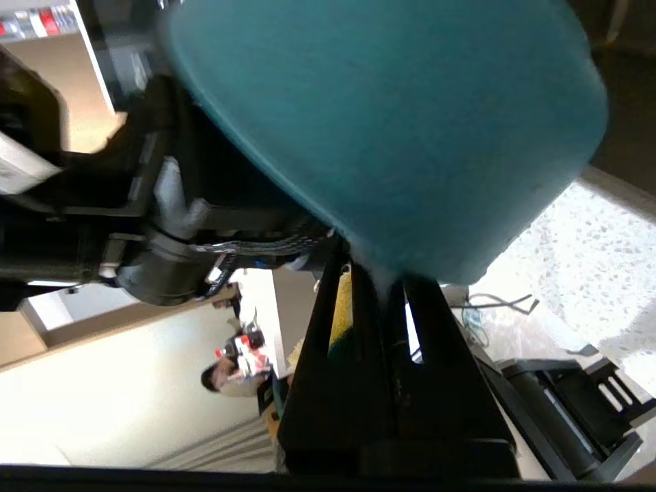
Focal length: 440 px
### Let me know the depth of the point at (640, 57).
About 388 millimetres.

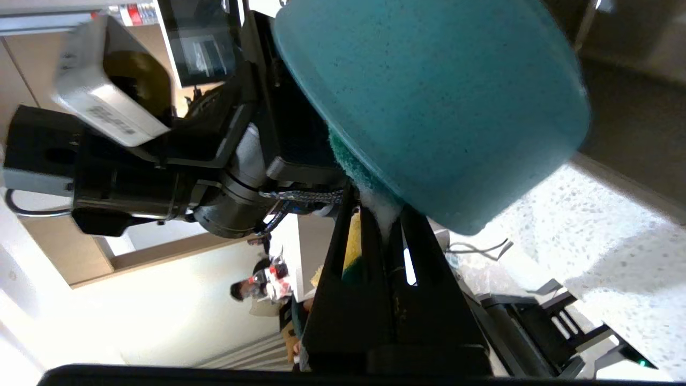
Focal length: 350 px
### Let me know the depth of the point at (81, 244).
About 3465 millimetres.

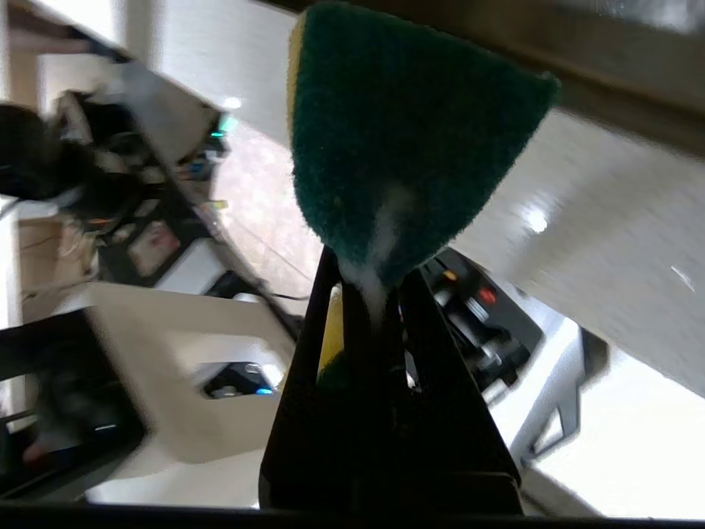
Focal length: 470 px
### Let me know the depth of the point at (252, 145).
About 1789 millimetres.

